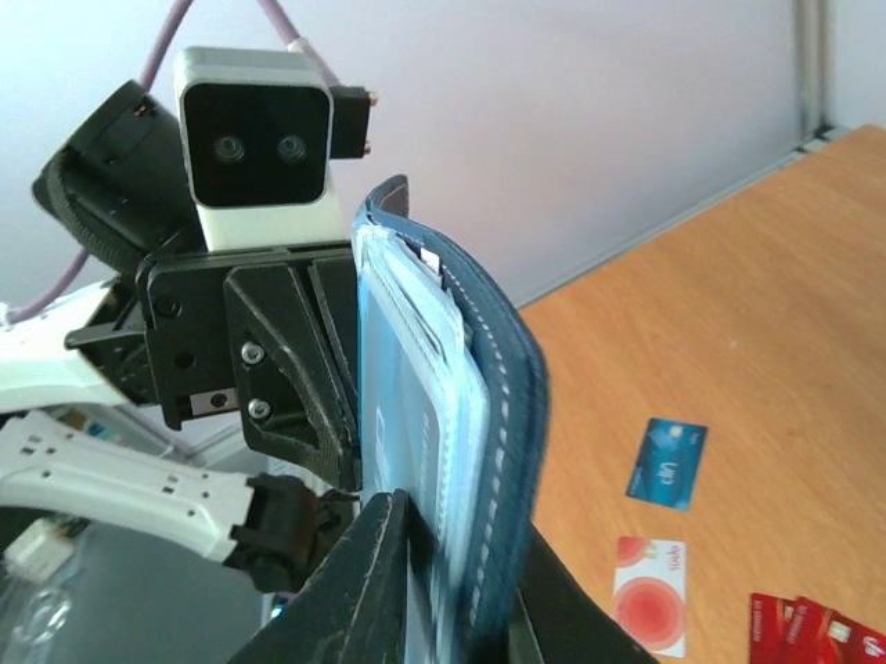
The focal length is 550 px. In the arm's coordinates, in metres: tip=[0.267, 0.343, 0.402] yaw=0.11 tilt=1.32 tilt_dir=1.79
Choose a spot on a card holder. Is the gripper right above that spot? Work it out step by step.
Card holder: pixel (505, 352)
Going straight down, the gripper lands at: (442, 520)
Gap right in the image: about 0.026 m
Gap up in the image: about -0.004 m
Image right, in the arm's axes = (cos(yaw), sin(yaw)) = (cos(0.11), sin(0.11)) = (0.994, 0.110)
Image up, in the arm's axes = (-sin(yaw), cos(yaw)) = (-0.110, 0.994)
Move = gap right * image right + gap up * image up = 0.026 * (0.994, 0.110) + (-0.004) * (-0.110, 0.994) = (0.026, -0.001) m
New position = tip + move = (0.267, 0.343) + (0.026, -0.001) = (0.293, 0.342) m
Distance to move = sqrt(0.026^2 + (-0.001)^2) = 0.026 m
Lined up (within 0.02 m)? 0.026 >= 0.02, so no
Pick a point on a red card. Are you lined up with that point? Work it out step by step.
Red card: pixel (770, 612)
Going straight down, the gripper lands at: (442, 520)
Gap right in the image: about 0.081 m
Gap up in the image: about 0.104 m, after correcting for the viewing angle (in raw pixels, the point is below the landing spot)
Image right, in the arm's axes = (cos(yaw), sin(yaw)) = (cos(0.11), sin(0.11)) = (0.994, 0.110)
Image up, in the arm's axes = (-sin(yaw), cos(yaw)) = (-0.110, 0.994)
Move = gap right * image right + gap up * image up = 0.081 * (0.994, 0.110) + 0.104 * (-0.110, 0.994) = (0.069, 0.112) m
New position = tip + move = (0.267, 0.343) + (0.069, 0.112) = (0.336, 0.455) m
Distance to move = sqrt(0.069^2 + 0.112^2) = 0.132 m
Lined up (within 0.02 m)? 0.132 >= 0.02, so no
